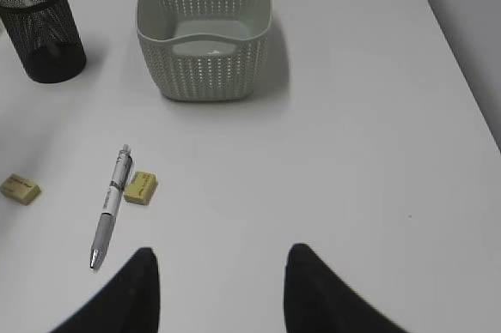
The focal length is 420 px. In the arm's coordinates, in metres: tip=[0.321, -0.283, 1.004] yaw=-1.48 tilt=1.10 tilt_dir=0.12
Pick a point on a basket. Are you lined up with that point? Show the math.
Basket: pixel (196, 59)
Spot straight below the gripper: below the picture
Error right in the picture ≈ -0.030 m
Error up in the picture ≈ 0.323 m
Picture right, in the arm's axes = (cos(yaw), sin(yaw)) = (cos(-1.48), sin(-1.48)) = (0.091, -0.996)
Picture up, in the arm's axes = (-sin(yaw), cos(yaw)) = (0.996, 0.091)
Move = error right * picture right + error up * picture up = -0.030 * (0.091, -0.996) + 0.323 * (0.996, 0.091) = (0.319, 0.059) m
Target = tip + move = (0.321, -0.283) + (0.319, 0.059) = (0.640, -0.224) m
Length of the move = sqrt(0.319^2 + 0.059^2) = 0.324 m
Lined up (within 0.02 m)? 0.324 >= 0.02, so no
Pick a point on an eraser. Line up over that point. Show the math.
Eraser: pixel (16, 188)
Spot straight below the gripper: below the picture
Error right in the picture ≈ -0.205 m
Error up in the picture ≈ 0.204 m
Picture right, in the arm's axes = (cos(yaw), sin(yaw)) = (cos(-1.48), sin(-1.48)) = (0.091, -0.996)
Picture up, in the arm's axes = (-sin(yaw), cos(yaw)) = (0.996, 0.091)
Move = error right * picture right + error up * picture up = -0.205 * (0.091, -0.996) + 0.204 * (0.996, 0.091) = (0.185, 0.223) m
Target = tip + move = (0.321, -0.283) + (0.185, 0.223) = (0.506, -0.060) m
Length of the move = sqrt(0.185^2 + 0.223^2) = 0.290 m
Lined up before moving (within 0.02 m)? 0.290 >= 0.02, so no
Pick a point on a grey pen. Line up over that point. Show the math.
Grey pen: pixel (124, 163)
Spot straight below the gripper: below the picture
Error right in the picture ≈ -0.107 m
Error up in the picture ≈ 0.236 m
Picture right, in the arm's axes = (cos(yaw), sin(yaw)) = (cos(-1.48), sin(-1.48)) = (0.091, -0.996)
Picture up, in the arm's axes = (-sin(yaw), cos(yaw)) = (0.996, 0.091)
Move = error right * picture right + error up * picture up = -0.107 * (0.091, -0.996) + 0.236 * (0.996, 0.091) = (0.225, 0.128) m
Target = tip + move = (0.321, -0.283) + (0.225, 0.128) = (0.546, -0.155) m
Length of the move = sqrt(0.225^2 + 0.128^2) = 0.259 m
Lined up before moving (within 0.02 m)? 0.259 >= 0.02, so no
